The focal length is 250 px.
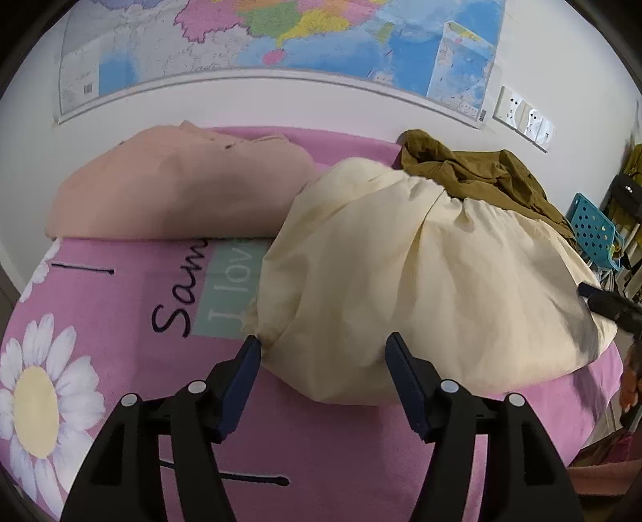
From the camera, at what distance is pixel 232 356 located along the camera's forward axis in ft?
0.478

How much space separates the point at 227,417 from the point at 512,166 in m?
0.551

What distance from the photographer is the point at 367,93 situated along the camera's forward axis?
0.330m

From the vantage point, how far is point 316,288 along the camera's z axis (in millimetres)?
129

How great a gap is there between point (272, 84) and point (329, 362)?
1.319 feet

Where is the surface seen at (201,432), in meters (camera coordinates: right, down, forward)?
(-0.034, 0.044, 0.053)

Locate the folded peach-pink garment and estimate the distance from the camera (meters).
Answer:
(181,194), 0.185 meters

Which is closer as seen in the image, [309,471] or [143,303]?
[309,471]

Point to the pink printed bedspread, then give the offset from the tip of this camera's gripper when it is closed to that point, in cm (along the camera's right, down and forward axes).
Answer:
[121,305], offset (-16.1, -0.9, 1.9)

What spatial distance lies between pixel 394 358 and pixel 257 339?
0.208 ft

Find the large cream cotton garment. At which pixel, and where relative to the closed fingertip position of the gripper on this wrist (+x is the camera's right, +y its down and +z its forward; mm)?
[421,288], offset (58, -27, 2)

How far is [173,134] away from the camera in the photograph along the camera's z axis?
27.2 cm

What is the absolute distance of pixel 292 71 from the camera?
0.951ft

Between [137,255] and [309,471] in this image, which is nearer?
[309,471]

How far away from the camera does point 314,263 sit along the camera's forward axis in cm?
13.6

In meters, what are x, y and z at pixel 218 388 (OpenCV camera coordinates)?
(-0.036, 0.040, 0.074)

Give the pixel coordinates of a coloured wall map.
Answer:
[280,43]

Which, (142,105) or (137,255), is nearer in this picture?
(137,255)

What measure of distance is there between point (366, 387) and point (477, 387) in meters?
0.065

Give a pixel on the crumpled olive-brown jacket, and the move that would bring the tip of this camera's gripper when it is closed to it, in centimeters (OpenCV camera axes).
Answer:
[482, 176], offset (27.9, -20.3, 20.7)

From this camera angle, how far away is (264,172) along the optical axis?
0.227 meters

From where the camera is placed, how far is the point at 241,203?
0.201 m
